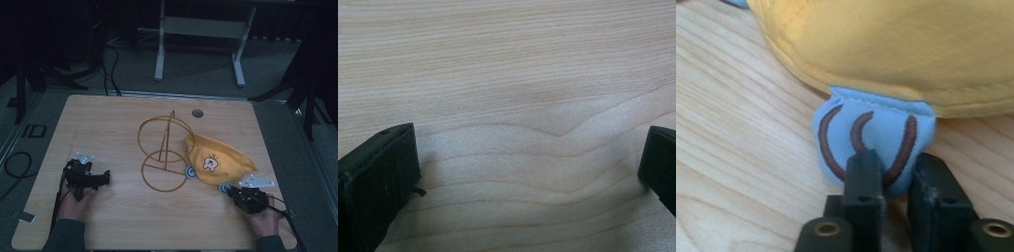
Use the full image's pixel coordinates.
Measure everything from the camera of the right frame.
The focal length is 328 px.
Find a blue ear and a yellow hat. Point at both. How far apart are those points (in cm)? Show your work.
Blue ear: pixel (873, 138), depth ≈ 9.9 cm
Yellow hat: pixel (993, 36), depth ≈ 9.5 cm
Difference across the image ≈ 4.6 cm
Depth difference = 9.9 − 9.5 = 0.4 cm
Distance = √(difference across the image² + depth difference²) = √(4.6² + 0.4²) = 4.6 cm
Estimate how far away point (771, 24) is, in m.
0.13
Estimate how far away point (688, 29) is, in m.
0.15
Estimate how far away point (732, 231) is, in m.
0.11
